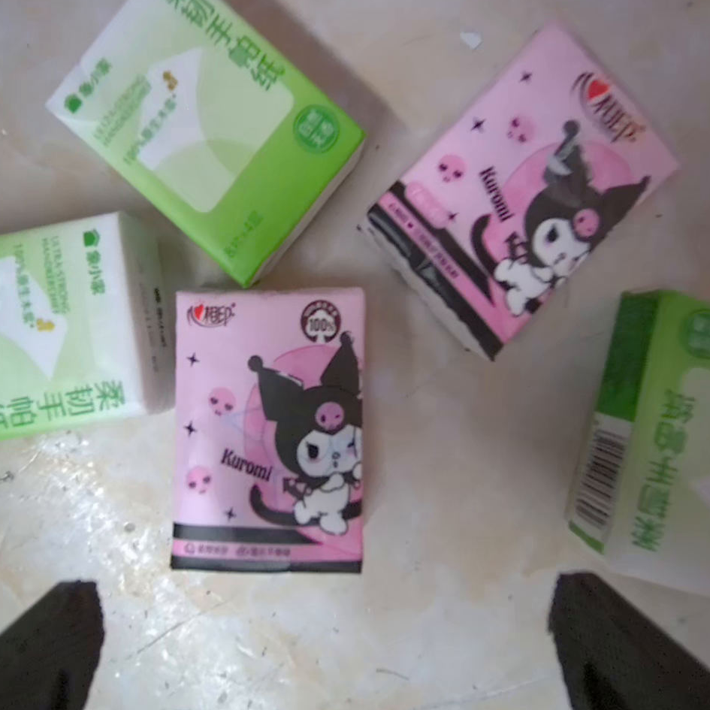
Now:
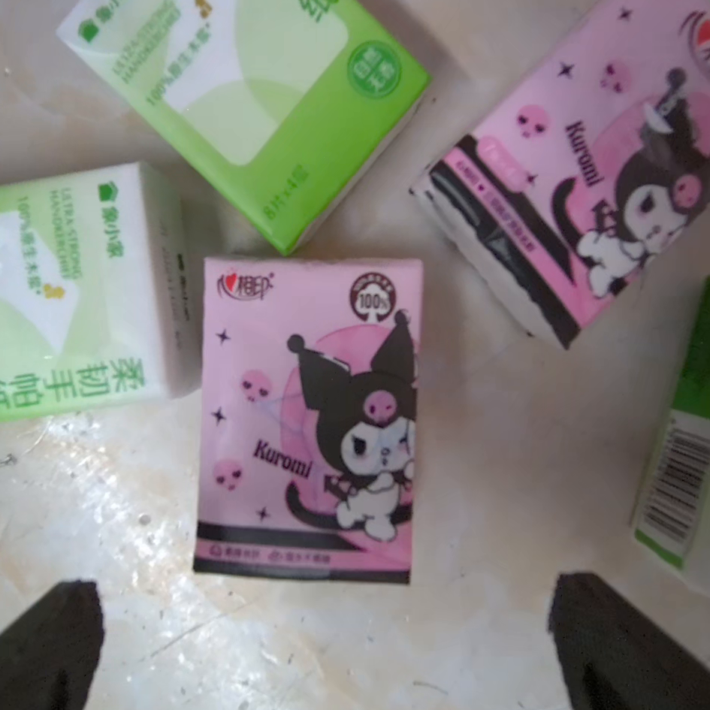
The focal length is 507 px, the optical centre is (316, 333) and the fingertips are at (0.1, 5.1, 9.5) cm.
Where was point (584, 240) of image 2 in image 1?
[500, 267]
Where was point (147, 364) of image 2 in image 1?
[127, 385]
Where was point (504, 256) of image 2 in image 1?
[433, 282]
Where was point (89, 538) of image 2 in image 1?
[79, 546]
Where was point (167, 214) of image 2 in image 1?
[144, 255]
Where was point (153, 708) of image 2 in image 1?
[140, 702]
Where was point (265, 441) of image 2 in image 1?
[231, 449]
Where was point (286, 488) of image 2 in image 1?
[250, 490]
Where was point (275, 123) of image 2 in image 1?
[232, 176]
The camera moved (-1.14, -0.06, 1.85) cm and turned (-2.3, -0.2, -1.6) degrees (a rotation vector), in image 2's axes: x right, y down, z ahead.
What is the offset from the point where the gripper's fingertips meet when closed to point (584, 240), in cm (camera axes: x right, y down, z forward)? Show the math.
Match in image 1: (500, 267)
Lens distortion: small
With the camera's turn undone = (500, 267) rotated by (2.3, 0.2, 1.6) degrees = (505, 251)
Shift in x = 505 - 584 = -79 px
Pixels from centre = 505 - 316 = 189 px
Depth = (focal length * move right - pixels from centre * move ahead) / shift = (507 * (-1.14) - 189 * 1.85) / (-79) = (-577.98 - 349.65) / (-79) = -927.63 / (-79) = 11.7 cm
Right of the camera = (x - centre x) * depth / focal length = (584 - 316) * 11.7 / 507 = 6.2 cm
Down from the camera = (y - centre y) * depth / focal length = (240 - 333) * 11.7 / 507 = -2.1 cm
From the fingertips = (right, down, depth) - fingertips = (6.2, -2.1, 11.7) - (0.1, 5.1, 9.5) = (6.1, -7.2, 2.2) cm
Between the fingers? no
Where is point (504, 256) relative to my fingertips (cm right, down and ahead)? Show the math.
Match in image 1: (433, 282)
Lens distortion: small
With the camera's turn undone = (433, 282) rotated by (2.3, 0.2, 1.6) degrees = (437, 265)
Shift in x = 437 - 504 = -67 px
Pixels from centre = 437 - 316 = 121 px
Depth = (focal length * move right - pixels from centre * move ahead) / shift = (507 * (-1.14) - 121 * 1.85) / (-67) = (-577.98 - 223.85) / (-67) = -801.83 / (-67) = 12.0 cm
Right of the camera = (x - centre x) * depth / focal length = (504 - 316) * 12.0 / 507 = 4.4 cm
Down from the camera = (y - centre y) * depth / focal length = (256 - 333) * 12.0 / 507 = -1.8 cm
From the fingertips = (right, down, depth) - fingertips = (4.4, -1.8, 12.0) - (0.1, 5.1, 9.5) = (4.3, -6.9, 2.5) cm
Between the fingers? no
